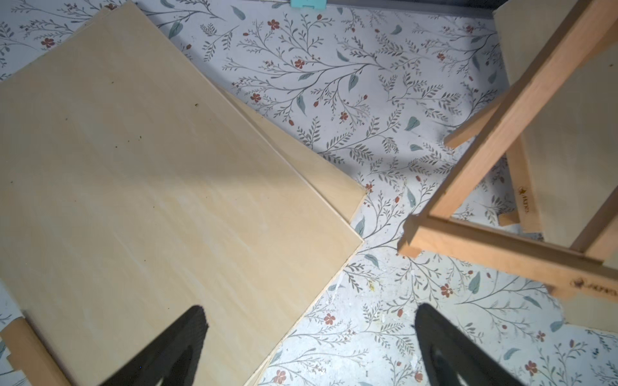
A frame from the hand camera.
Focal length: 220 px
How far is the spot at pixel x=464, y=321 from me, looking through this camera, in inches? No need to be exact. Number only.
12

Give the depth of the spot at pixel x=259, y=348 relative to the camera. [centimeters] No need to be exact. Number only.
23

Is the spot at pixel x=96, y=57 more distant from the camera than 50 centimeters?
No

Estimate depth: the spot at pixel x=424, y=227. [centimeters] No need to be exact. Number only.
18

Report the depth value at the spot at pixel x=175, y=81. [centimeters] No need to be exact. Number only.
28

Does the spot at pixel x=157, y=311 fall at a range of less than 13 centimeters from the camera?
No

